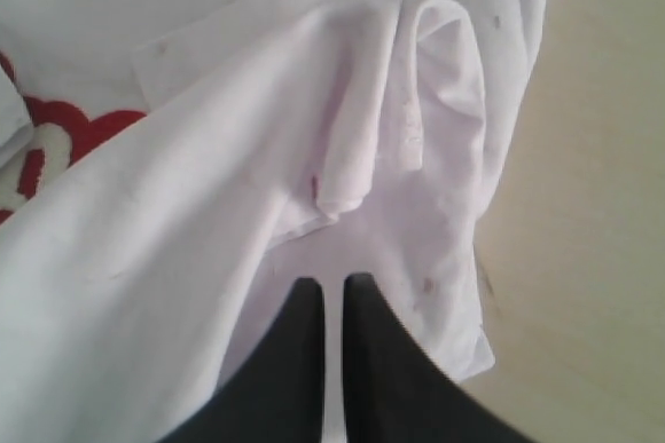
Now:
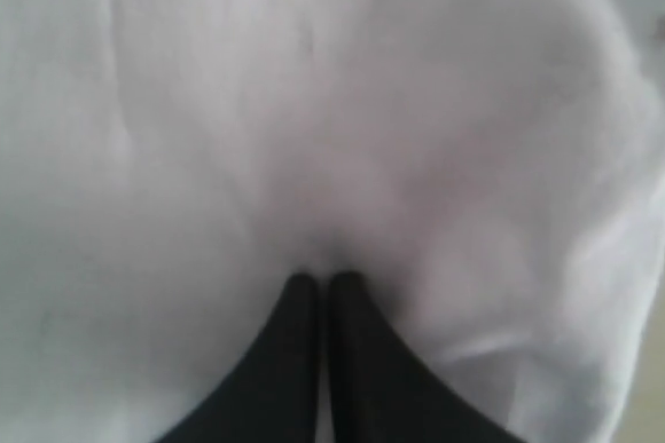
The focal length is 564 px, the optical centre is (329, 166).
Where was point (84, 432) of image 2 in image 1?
out of view
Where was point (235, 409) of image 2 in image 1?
on the gripper
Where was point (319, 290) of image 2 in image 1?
on the gripper
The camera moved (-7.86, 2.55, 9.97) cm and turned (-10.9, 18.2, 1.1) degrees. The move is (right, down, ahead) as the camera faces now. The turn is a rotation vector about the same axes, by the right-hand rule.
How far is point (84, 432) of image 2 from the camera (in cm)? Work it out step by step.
Same point in image 1: out of view, so can't triangulate
Estimated depth ≈ 11.9 cm
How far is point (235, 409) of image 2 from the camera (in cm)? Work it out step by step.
Same point in image 1: it moves with the camera, so can't triangulate
Estimated depth ≈ 7.1 cm
